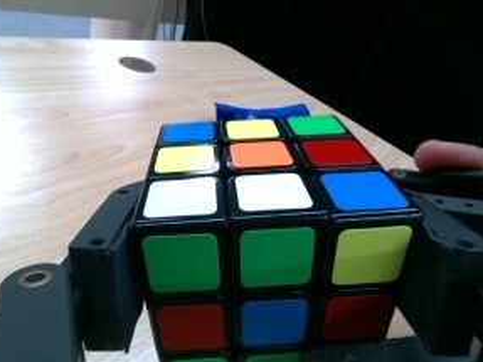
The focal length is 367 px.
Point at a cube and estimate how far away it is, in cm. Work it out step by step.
Location: (263, 253)
Edges: (138, 261), (408, 246)
Span in pixels = sqrt((408 - 138)^2 + (261 - 246)^2) = 270 px
Real span ≈ 5.7 cm
Distance = focal length * real span / span in pixels = 367 * 5.7 / 270 = 7.7 cm
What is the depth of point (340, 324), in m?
0.087
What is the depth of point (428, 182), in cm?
18.7
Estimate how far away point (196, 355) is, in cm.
9.2
